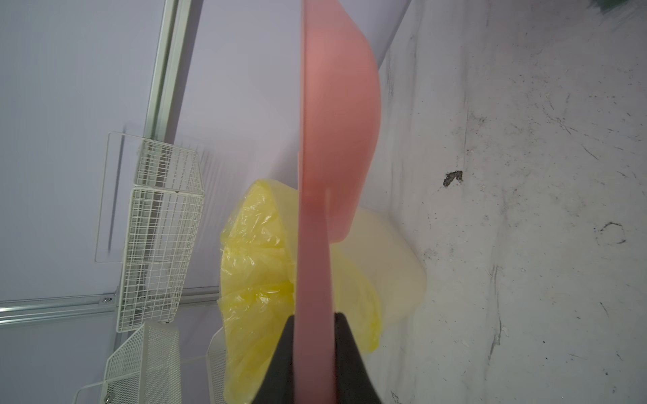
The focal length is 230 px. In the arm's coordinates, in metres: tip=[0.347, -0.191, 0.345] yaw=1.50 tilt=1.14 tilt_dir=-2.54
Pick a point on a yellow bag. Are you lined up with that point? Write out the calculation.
Yellow bag: at (259, 233)
Going straight down, the gripper lands at: (524, 296)
Offset right in the image ≈ -0.243 m
Offset up in the image ≈ 0.084 m
Image right, in the arm's axes = (cos(yaw), sin(yaw)) = (cos(1.50), sin(1.50)) = (0.071, 0.997)
Image up, in the arm's axes = (-sin(yaw), cos(yaw)) = (-0.997, 0.071)
Move = offset right · image right + offset up · image up = -0.243 · (0.071, 0.997) + 0.084 · (-0.997, 0.071) = (-0.101, -0.236) m
New position = tip + move = (0.347, -0.191) + (-0.101, -0.236) = (0.246, -0.427) m
Distance to move = √((-0.101)² + (-0.236)²) = 0.257 m
Lined up (within 0.02 m)? 0.257 ≥ 0.02, so no
